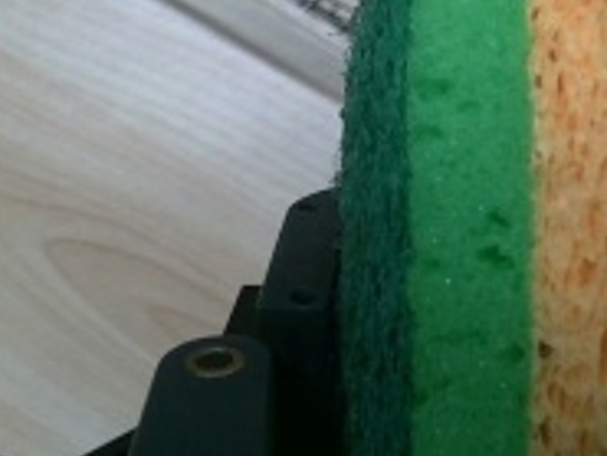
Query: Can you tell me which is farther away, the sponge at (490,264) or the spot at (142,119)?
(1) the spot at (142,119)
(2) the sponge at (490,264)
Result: 1
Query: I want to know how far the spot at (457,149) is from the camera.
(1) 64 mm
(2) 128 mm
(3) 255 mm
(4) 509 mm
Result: 1
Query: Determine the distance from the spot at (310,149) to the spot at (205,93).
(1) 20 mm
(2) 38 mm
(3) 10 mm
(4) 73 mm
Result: 2
